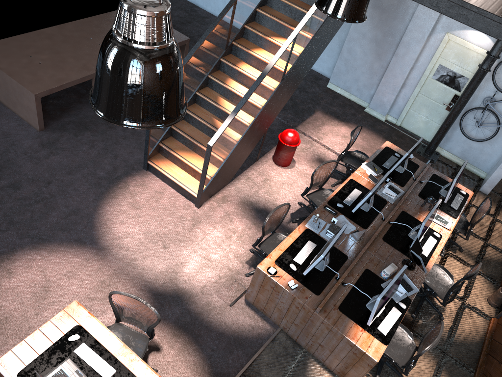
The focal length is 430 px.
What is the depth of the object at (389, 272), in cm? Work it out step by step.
Opposite edges: (394, 264), (381, 277)
Physical size ≈ 24.5 cm
Size in the image = sqrt((394 - 381)^2 + (277 - 264)^2) = 18 px
Depth = focal length * physical size / size in the image = 430 * 24.5 / 18 = 585.3 cm
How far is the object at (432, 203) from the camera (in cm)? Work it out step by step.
Opposite edges: (428, 210), (443, 196)
Physical size ≈ 32.1 cm
Size in the image = sqrt((443 - 428)^2 + (210 - 196)^2) = 21 px
Depth = focal length * physical size / size in the image = 430 * 32.1 / 21 = 657.3 cm
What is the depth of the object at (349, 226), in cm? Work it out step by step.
Opposite edges: (337, 216), (352, 231)
Physical size ≈ 30.4 cm
Size in the image = sqrt((352 - 337)^2 + (231 - 216)^2) = 21 px
Depth = focal length * physical size / size in the image = 430 * 30.4 / 21 = 622.5 cm
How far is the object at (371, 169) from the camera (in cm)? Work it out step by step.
Opposite edges: (363, 162), (378, 175)
Physical size ≈ 32.9 cm
Size in the image = sqrt((378 - 363)^2 + (175 - 162)^2) = 20 px
Depth = focal length * physical size / size in the image = 430 * 32.9 / 20 = 707.4 cm
